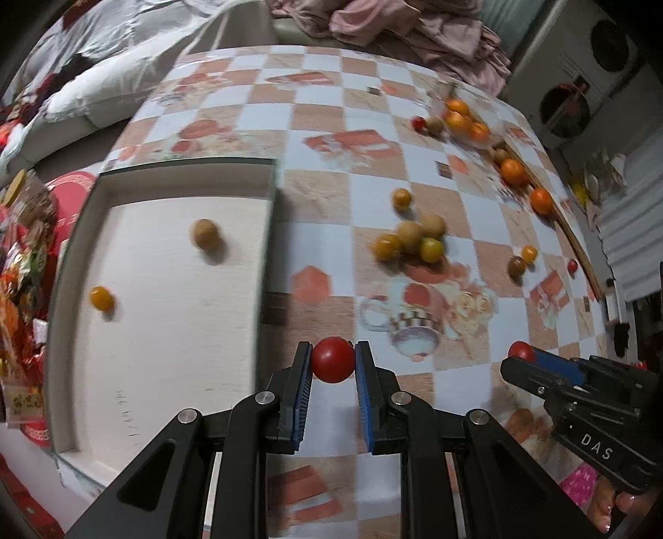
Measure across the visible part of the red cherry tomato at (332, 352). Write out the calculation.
Physical size ≈ 2.2 cm
Edges: (332, 336), (332, 383)
Size in pixels = 383 - 336 = 47 px
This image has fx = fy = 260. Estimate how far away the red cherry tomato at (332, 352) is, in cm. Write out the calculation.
Distance from the camera = focal length · physical size / size in pixels = 260 · 2.2 / 47 = 12.2 cm
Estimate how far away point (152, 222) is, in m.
0.19
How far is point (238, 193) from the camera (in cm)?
21.5
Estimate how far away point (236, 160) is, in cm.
19.1
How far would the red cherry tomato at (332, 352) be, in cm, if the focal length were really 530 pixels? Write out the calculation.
Distance from the camera = focal length · physical size / size in pixels = 530 · 2.2 / 47 = 24.8 cm
